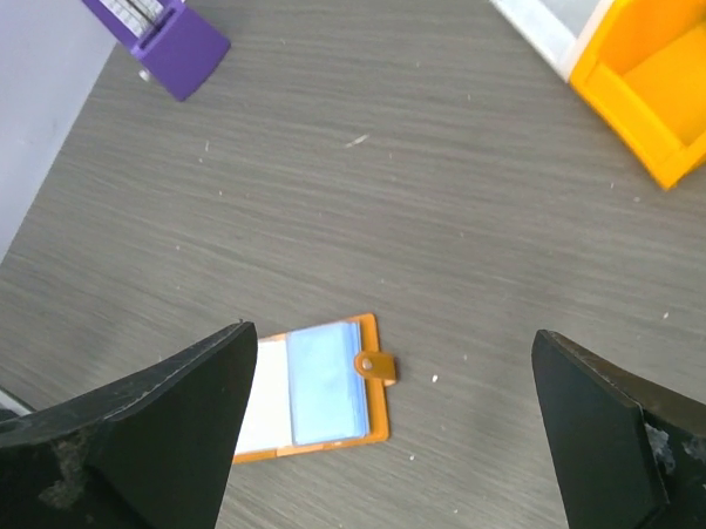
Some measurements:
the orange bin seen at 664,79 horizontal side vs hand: Right.
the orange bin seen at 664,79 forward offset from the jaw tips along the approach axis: 11.6 in.
